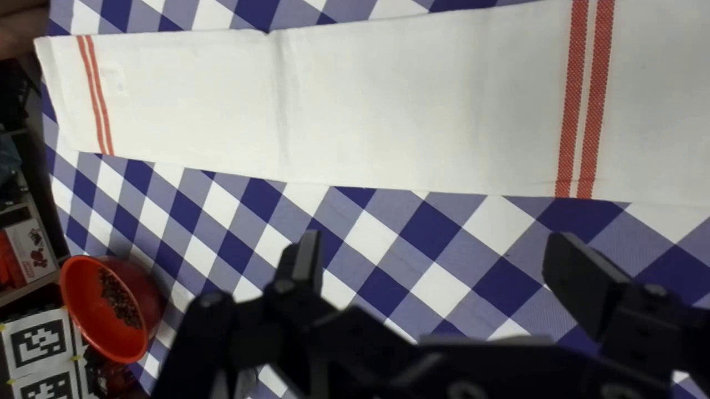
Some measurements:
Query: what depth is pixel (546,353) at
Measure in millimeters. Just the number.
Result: 94
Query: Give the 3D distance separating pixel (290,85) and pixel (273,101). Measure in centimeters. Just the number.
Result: 2.6
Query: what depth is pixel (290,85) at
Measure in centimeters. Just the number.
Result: 37.8
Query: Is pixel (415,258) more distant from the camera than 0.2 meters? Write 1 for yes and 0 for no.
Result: 1
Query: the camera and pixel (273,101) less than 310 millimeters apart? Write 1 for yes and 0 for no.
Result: 0
